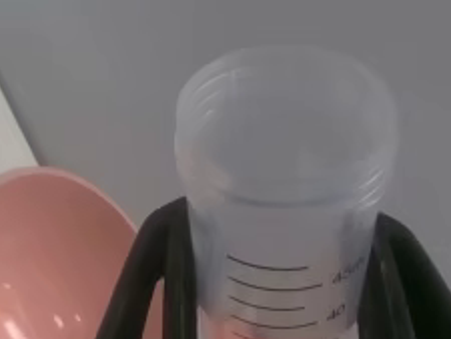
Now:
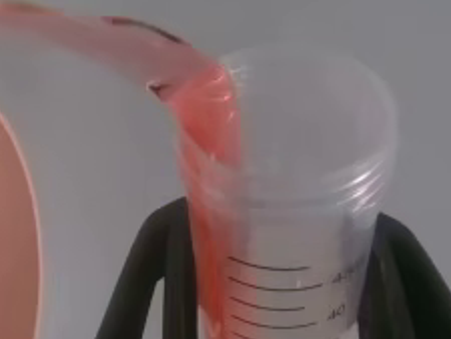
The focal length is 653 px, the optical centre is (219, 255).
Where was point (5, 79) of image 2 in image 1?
[110, 163]
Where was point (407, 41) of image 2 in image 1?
out of view
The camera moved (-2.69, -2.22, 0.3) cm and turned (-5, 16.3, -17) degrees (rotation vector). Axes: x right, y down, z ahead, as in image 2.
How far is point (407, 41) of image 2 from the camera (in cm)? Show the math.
In image 1: out of view, so can't triangulate
Estimated depth: about 28.0 cm
